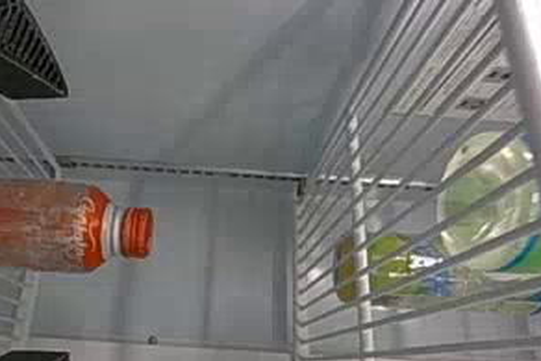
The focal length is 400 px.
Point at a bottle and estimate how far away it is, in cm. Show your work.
Location: (43, 226)
Endpoints: (54, 182), (54, 271)
Apparent span = 271 - 182 = 89 px
Actual span ≈ 6.2 cm
Depth = focal length * actual span / apparent span = 400 * 6.2 / 89 = 27.9 cm
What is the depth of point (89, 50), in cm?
28.8
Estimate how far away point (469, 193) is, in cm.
16.8
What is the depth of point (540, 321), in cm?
43.9
